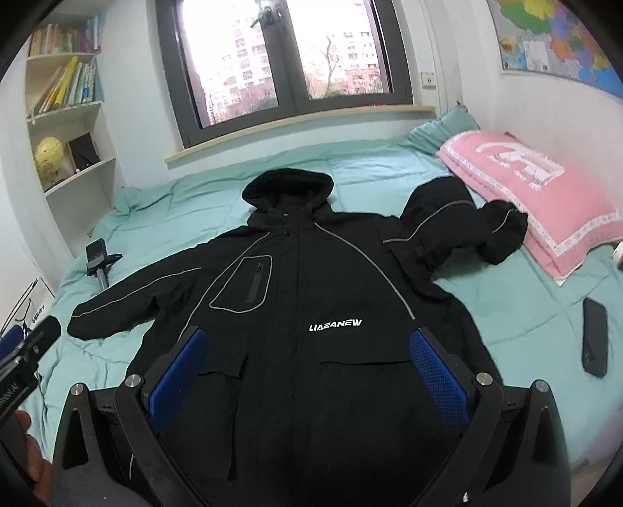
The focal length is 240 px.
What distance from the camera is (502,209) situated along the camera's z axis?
403 millimetres

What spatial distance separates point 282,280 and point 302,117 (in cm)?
77.3

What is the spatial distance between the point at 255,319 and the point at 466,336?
0.318m

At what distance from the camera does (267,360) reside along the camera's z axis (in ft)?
1.000

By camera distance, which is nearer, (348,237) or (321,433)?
(321,433)

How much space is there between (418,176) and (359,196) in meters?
0.234

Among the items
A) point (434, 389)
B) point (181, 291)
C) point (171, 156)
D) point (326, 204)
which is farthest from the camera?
point (171, 156)

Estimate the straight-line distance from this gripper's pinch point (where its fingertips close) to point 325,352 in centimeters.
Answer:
19.1

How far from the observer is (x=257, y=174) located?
0.937 m

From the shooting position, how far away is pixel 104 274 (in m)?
0.587

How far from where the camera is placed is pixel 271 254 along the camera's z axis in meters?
0.504

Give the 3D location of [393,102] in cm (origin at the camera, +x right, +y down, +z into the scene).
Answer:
(39.6, -75.1, 90.7)

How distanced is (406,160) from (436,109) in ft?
1.226

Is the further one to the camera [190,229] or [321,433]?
[190,229]

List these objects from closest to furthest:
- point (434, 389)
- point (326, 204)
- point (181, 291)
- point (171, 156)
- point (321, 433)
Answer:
point (434, 389) → point (321, 433) → point (181, 291) → point (326, 204) → point (171, 156)

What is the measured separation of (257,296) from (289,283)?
2.41 inches

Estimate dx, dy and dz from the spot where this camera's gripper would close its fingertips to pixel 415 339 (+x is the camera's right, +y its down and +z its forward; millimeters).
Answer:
(51, 2, -22)

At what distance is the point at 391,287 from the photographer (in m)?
0.368

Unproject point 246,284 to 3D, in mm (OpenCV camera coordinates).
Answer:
(-120, 43, 440)

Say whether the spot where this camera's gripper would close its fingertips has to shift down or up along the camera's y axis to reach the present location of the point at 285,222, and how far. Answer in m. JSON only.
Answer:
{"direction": "up", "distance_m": 0.132}

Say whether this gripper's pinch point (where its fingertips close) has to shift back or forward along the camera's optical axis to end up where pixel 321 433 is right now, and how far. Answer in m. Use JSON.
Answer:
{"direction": "forward", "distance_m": 0.085}

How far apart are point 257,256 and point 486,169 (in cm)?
68.3

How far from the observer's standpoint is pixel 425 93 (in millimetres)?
786

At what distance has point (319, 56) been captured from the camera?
802 mm

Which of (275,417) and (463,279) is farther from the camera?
(463,279)

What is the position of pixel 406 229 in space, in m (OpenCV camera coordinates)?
(0.192, -0.064, 0.450)

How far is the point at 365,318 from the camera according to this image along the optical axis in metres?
0.332
